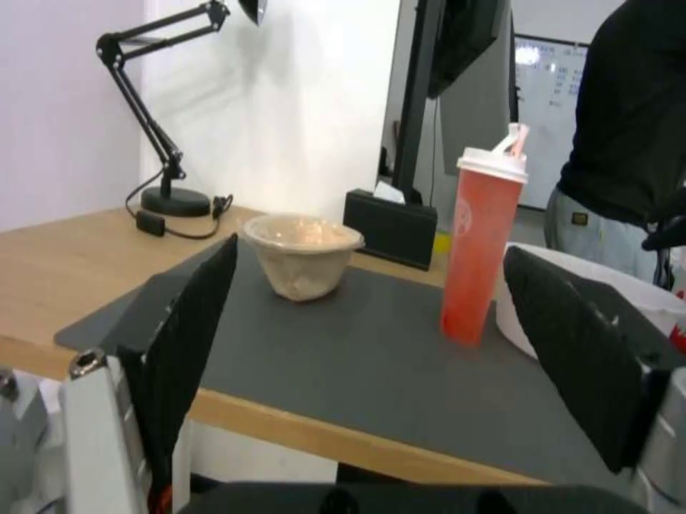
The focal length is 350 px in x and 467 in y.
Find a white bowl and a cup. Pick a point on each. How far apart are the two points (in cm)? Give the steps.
White bowl: at (304, 250), depth ≈ 42.3 cm
Cup: at (494, 177), depth ≈ 40.6 cm
Offset in the image plane ≈ 23.5 cm
Depth offset = 42.3 - 40.6 = 1.7 cm
Distance = √(offset in the image plane² + depth offset²) = √(23.5² + 1.7²) = 23.6 cm
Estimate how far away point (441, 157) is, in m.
2.87
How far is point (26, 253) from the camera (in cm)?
46.4
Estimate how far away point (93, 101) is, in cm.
87.6
